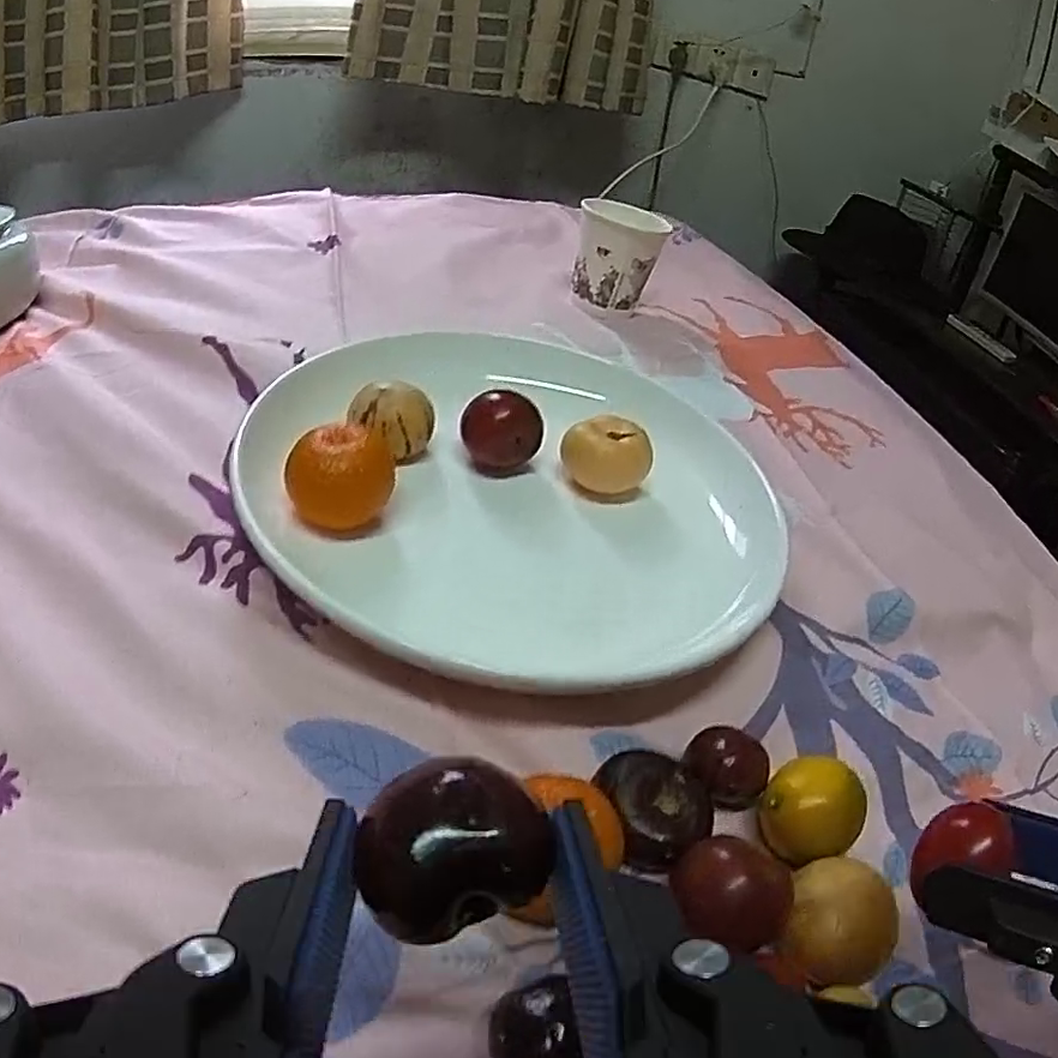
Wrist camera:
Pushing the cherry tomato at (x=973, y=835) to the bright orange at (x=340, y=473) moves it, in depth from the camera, farther
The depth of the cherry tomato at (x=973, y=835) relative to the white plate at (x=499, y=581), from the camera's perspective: closer.
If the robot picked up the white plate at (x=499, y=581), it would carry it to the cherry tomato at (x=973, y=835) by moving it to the right in the frame.
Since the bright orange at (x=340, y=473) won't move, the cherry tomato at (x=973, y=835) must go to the left in the image to meet it.
